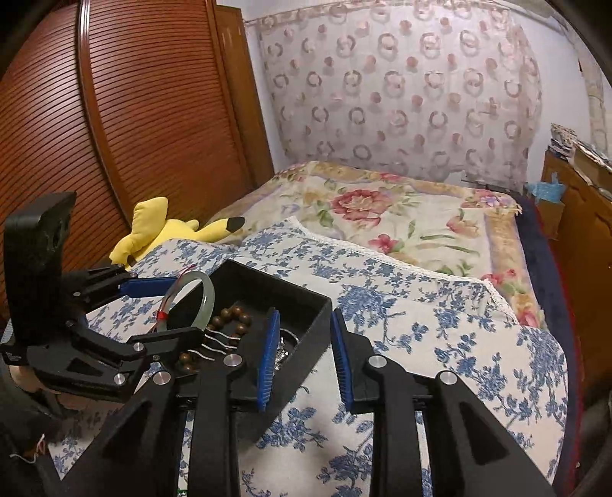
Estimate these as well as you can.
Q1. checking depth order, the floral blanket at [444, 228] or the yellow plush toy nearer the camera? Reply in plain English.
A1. The yellow plush toy, it seems.

